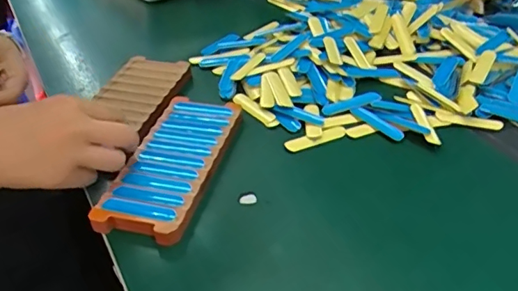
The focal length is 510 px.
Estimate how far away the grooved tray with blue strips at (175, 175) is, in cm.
45.5
